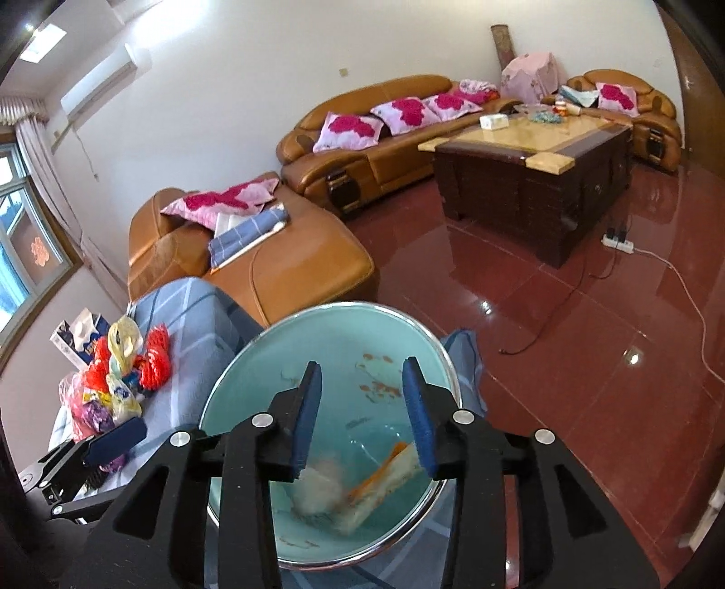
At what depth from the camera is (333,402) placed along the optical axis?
0.326 metres

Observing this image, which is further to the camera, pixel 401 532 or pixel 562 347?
pixel 562 347

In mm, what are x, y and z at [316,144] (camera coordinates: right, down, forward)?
(-324, -1170, 1909)

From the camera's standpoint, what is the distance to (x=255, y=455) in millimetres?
61

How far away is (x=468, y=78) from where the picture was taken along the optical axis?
2531 millimetres

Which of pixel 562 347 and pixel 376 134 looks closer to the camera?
pixel 562 347

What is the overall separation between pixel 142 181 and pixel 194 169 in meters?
0.534

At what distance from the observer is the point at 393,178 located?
1.806m

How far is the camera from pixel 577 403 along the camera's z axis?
0.557 metres

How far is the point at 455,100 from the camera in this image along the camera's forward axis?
1.927 m

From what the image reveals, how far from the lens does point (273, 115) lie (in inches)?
81.23

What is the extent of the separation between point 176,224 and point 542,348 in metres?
1.702

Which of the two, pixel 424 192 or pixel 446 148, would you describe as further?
pixel 424 192

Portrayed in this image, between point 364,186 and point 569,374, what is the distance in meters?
1.599

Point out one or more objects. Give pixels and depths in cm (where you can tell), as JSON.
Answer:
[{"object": "red tiled floor", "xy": [589, 363], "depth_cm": 61.2}, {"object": "orange-edged wrapper", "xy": [385, 471]}, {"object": "bin", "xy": [317, 345], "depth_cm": 28.2}]

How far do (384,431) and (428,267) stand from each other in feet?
3.190

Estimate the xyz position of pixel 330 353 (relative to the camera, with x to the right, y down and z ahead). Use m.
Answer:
(-0.030, 0.059, 0.291)

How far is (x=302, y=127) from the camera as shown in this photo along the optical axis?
6.680 feet
